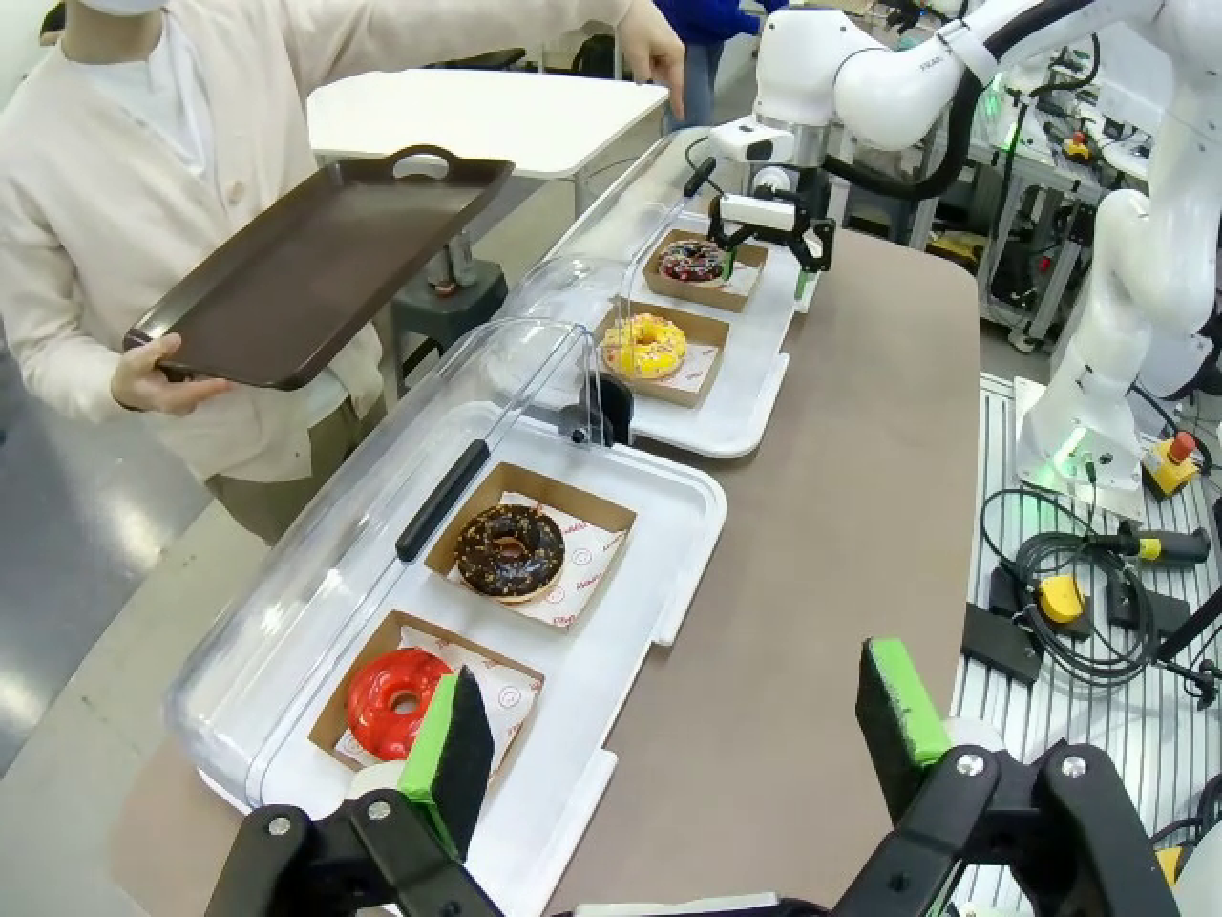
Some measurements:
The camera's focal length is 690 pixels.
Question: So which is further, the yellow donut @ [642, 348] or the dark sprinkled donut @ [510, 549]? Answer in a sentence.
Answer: Measured from the camera, the farther of the yellow donut @ [642, 348] and the dark sprinkled donut @ [510, 549] is the yellow donut.

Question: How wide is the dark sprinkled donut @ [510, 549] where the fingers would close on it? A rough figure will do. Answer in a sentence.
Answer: To grasp the dark sprinkled donut @ [510, 549], the gripper must open about 0.09 m.

